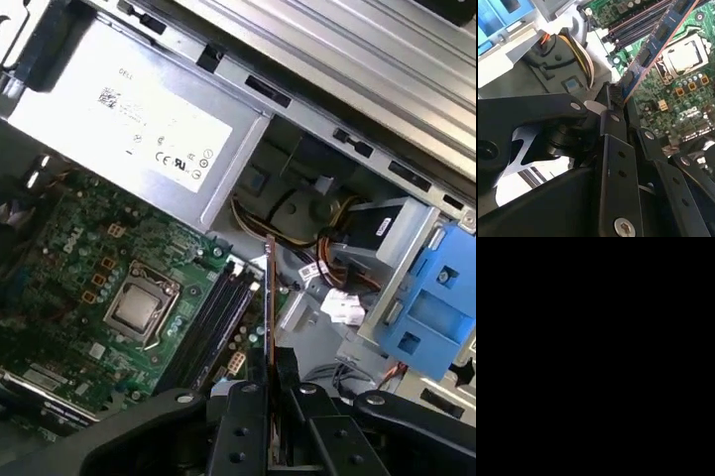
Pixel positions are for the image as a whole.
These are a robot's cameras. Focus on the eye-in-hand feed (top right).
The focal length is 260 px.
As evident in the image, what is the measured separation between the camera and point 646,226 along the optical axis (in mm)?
75

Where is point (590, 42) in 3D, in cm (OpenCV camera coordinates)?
(-0.8, -10.3, 35.4)

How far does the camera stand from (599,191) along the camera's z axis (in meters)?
0.072

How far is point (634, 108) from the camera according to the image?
0.143 metres

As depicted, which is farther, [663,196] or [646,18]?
[646,18]

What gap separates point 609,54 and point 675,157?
0.807ft

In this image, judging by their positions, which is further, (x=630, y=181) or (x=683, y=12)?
(x=683, y=12)

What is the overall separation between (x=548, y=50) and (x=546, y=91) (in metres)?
0.064

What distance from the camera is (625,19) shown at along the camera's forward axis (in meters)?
0.309

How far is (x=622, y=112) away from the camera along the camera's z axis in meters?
0.135

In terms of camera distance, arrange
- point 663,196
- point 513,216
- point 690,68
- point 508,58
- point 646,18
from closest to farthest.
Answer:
1. point 513,216
2. point 663,196
3. point 508,58
4. point 646,18
5. point 690,68

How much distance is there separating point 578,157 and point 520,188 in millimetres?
178

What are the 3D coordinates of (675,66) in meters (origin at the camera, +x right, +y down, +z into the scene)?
(0.107, -0.071, 0.350)

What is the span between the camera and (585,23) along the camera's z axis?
34.3cm

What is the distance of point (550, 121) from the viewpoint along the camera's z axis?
0.098 meters

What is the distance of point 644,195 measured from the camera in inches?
3.43

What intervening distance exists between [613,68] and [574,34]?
0.071m
